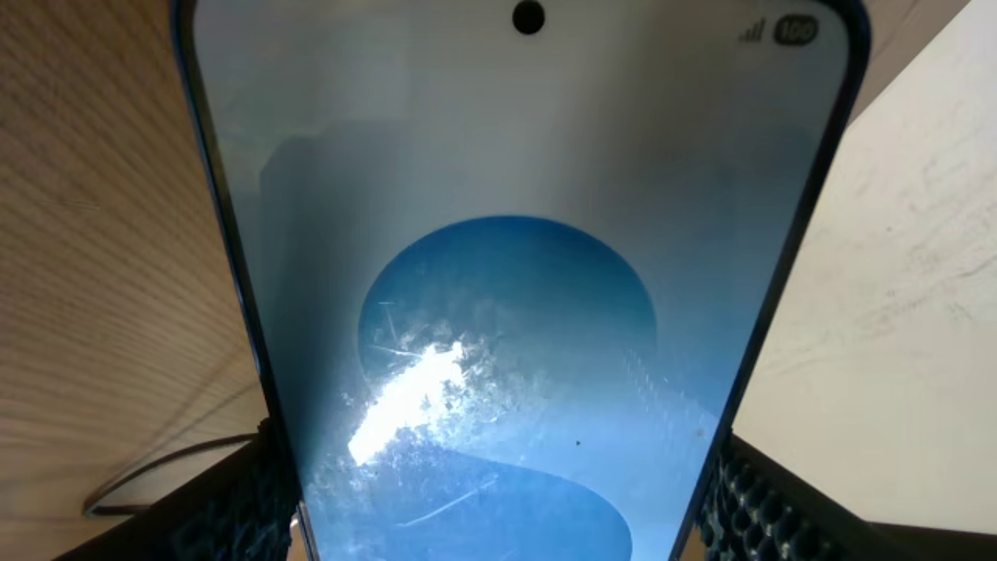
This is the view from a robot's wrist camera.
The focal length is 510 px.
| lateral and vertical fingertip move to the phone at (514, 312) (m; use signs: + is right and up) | (0.003, 0.035) |
